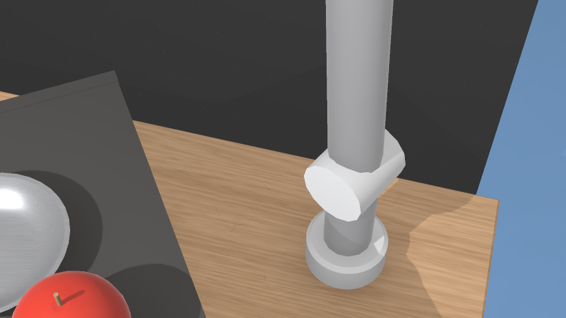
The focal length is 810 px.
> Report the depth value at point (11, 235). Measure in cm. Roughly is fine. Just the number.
50
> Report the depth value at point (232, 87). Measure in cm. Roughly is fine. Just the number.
121
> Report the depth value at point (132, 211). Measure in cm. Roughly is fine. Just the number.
52
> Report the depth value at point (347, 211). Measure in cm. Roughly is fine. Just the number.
63
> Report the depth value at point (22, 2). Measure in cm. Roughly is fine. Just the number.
119
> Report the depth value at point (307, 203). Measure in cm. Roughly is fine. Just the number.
78
